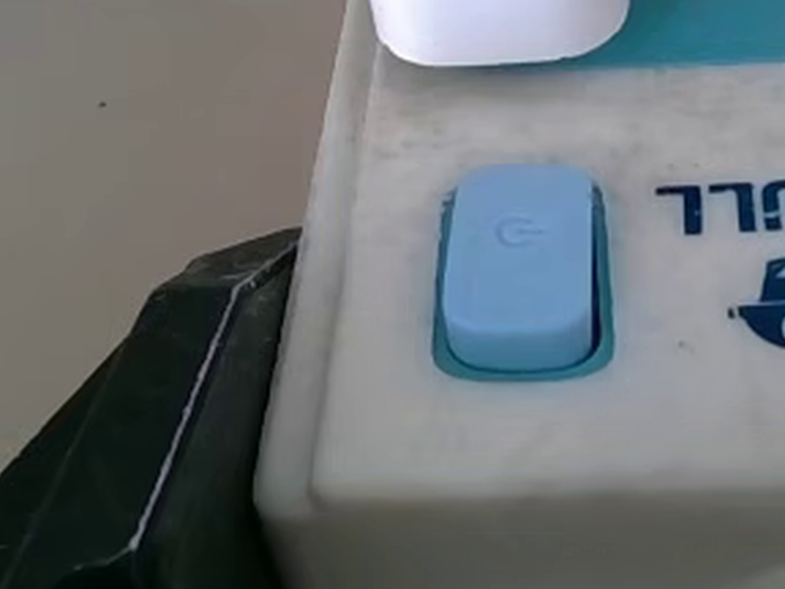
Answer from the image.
Q1. Ignore everything else; how wide is the pale blue switch (centimetres)? Format: JSON
A1. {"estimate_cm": 1.1}

Q2. What's the distance to the pale blue switch from the camera position (centimetres)? Format: JSON
A2. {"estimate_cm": 7.9}

